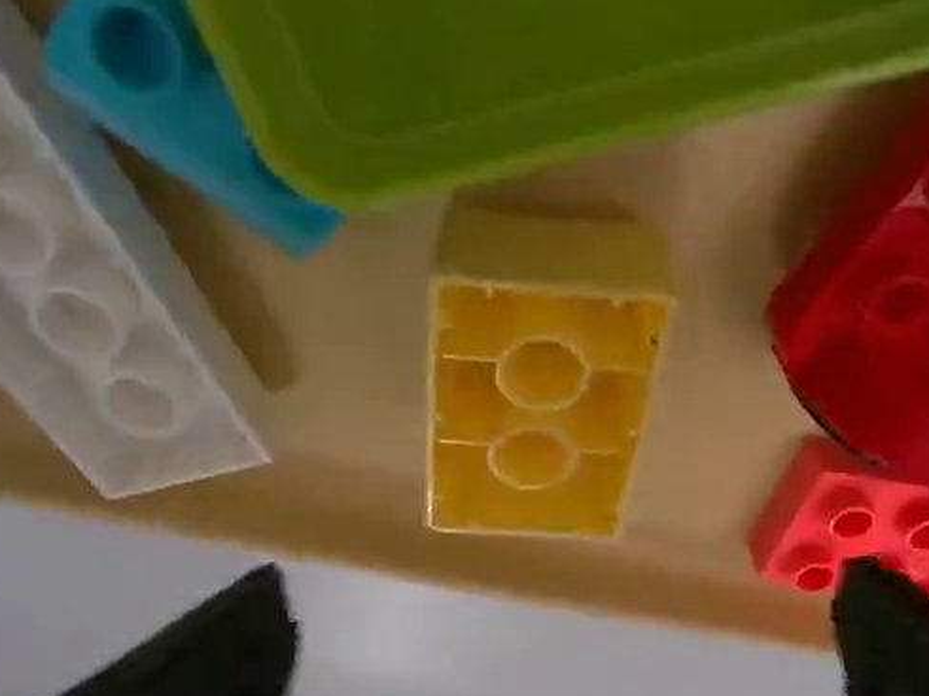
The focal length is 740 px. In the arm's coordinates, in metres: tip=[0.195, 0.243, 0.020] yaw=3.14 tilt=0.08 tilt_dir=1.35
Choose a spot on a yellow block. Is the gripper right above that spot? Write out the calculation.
Yellow block: at (536, 411)
Spot straight below the gripper: (568, 483)
Offset right in the image ≈ -0.005 m
Offset up in the image ≈ 0.014 m
Image right, in the arm's axes = (cos(yaw), sin(yaw)) = (cos(3.14), sin(3.14)) = (-1.000, 0.002)
Image up, in the arm's axes = (-sin(yaw), cos(yaw)) = (-0.002, -1.000)
Move = offset right * image right + offset up * image up = -0.005 * (-1.000, 0.002) + 0.014 * (-0.002, -1.000) = (0.005, -0.014) m
Goal = tip + move = (0.195, 0.243) + (0.005, -0.014) = (0.200, 0.229) m
Length of the move = sqrt(0.005^2 + (-0.014)^2) = 0.015 m
Lined up (within 0.02 m)? 0.015 < 0.02, so yes
